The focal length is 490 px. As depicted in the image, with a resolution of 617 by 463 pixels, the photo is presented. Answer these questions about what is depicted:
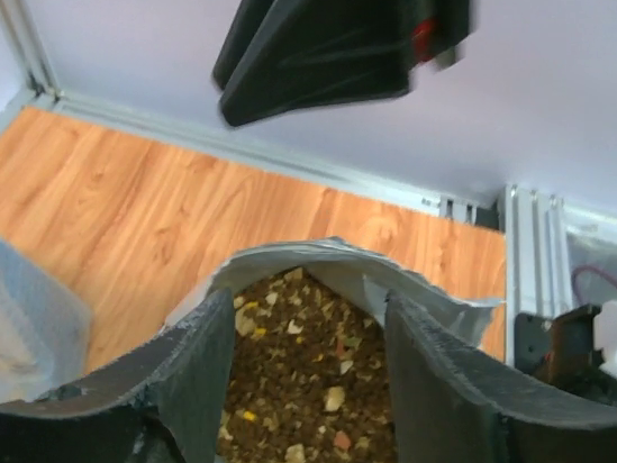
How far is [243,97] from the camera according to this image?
19.9 cm

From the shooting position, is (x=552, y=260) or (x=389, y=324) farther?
(x=552, y=260)

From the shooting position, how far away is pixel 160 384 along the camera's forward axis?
0.08 meters

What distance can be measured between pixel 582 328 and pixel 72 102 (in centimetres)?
74.1

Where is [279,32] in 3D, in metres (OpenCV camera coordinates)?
(-0.011, -0.073, 0.179)

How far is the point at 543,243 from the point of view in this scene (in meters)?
0.68

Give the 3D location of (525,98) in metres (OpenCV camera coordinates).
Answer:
(0.272, -0.167, 0.606)

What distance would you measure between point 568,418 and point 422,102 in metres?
0.63

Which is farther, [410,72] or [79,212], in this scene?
[79,212]

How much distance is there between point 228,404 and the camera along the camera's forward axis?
40.0cm

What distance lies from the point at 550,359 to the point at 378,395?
20.6cm

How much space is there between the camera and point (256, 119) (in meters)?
0.21

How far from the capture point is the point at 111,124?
0.73 meters

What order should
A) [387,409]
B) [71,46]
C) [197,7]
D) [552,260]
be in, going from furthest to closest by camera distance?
[71,46], [552,260], [197,7], [387,409]

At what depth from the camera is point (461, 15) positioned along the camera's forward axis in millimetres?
176

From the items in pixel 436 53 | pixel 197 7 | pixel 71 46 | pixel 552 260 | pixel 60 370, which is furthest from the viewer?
pixel 71 46

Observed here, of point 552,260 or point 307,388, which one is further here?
point 552,260

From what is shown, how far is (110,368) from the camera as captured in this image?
8.8cm

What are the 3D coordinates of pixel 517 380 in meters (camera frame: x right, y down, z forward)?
(0.037, 0.026, 0.084)

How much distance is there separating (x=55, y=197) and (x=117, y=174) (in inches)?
3.18

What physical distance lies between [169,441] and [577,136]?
2.263 feet

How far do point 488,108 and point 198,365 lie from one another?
620 millimetres

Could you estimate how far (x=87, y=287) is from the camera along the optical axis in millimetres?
557
